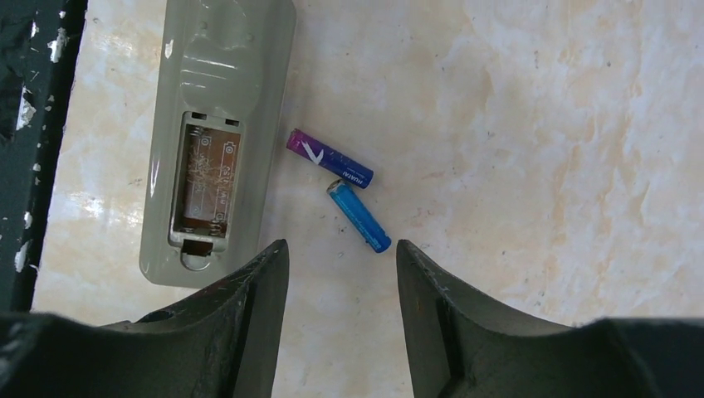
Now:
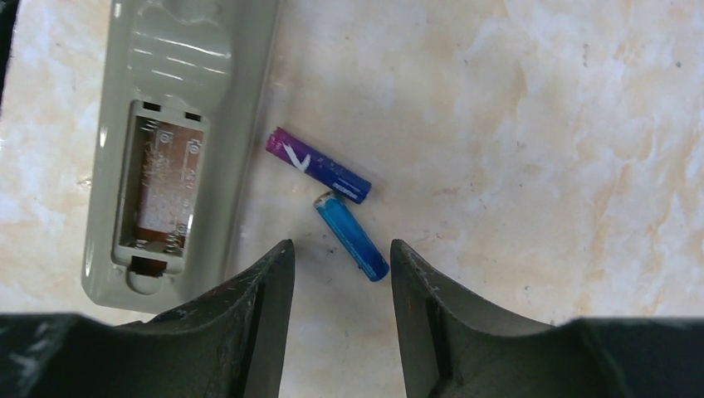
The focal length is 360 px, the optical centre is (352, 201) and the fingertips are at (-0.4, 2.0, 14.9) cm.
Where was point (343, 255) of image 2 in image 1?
[352, 233]
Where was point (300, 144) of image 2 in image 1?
[315, 141]
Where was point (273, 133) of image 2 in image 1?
[292, 133]
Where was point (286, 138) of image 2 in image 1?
[304, 137]
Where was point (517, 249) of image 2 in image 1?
[494, 220]
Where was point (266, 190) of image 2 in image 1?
[287, 181]
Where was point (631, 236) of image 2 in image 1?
[584, 205]
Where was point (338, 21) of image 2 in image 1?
[339, 40]
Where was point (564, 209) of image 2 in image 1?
[529, 185]
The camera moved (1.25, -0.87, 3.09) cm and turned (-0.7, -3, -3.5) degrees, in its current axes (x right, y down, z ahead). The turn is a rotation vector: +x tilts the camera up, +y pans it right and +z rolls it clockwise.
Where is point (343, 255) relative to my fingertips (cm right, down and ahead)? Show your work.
Match in image 1: (352, 233)
Lens distortion: small
Corrected for the turn = (352, 233) rotated by (0.7, 3, 3.5) degrees = (369, 229)
Shift in x = 369 - 343 = 26 px
Pixels from centre = 369 - 352 = 17 px
Depth = (focal length × move right - pixels from centre × move ahead) / shift = (360 × 1.25 - 17 × 3.09) / 26 = (450 - 52.53) / 26 = 397.47 / 26 = 15.3 cm
Right of the camera = (x - centre x) × depth / focal length = (343 - 352) × 15.3 / 360 = -0.4 cm
Down from the camera = (y - centre y) × depth / focal length = (255 - 201) × 15.3 / 360 = 2.3 cm
Offset = (right, down, depth) - fingertips = (-0.4, 2.3, 15.3) - (-0.4, 2.0, 14.9) = (0.0, 0.3, 0.4) cm
Between the fingers? yes
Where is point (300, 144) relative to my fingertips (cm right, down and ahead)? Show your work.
Match in image 1: (315, 141)
Lens distortion: small
Corrected for the turn = (315, 141) rotated by (0.7, 3, 3.5) degrees = (338, 135)
Shift in x = 338 - 300 = 38 px
Pixels from centre = 338 - 352 = -14 px
Depth = (focal length × move right - pixels from centre × move ahead) / shift = (360 × 1.25 - (-14) × 3.09) / 38 = (450 - (-43.26)) / 38 = 493.26 / 38 = 13.0 cm
Right of the camera = (x - centre x) × depth / focal length = (300 - 352) × 13.0 / 360 = -1.9 cm
Down from the camera = (y - centre y) × depth / focal length = (144 - 201) × 13.0 / 360 = -2.1 cm
Offset = (right, down, depth) - fingertips = (-1.9, -2.1, 13.0) - (-0.4, 2.0, 14.9) = (-1.5, -4.1, -1.9) cm
Between the fingers? no
